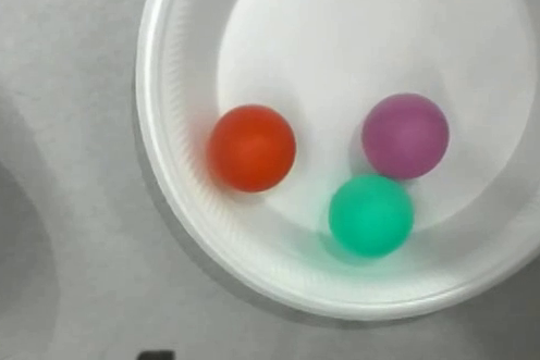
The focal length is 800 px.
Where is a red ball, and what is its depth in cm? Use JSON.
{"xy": [253, 148], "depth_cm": 35.3}
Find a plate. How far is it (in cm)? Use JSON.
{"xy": [383, 1], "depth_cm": 36.9}
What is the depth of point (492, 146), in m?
0.386
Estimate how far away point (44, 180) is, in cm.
38.5
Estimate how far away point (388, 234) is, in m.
0.360
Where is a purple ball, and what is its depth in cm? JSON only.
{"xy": [404, 136], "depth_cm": 35.0}
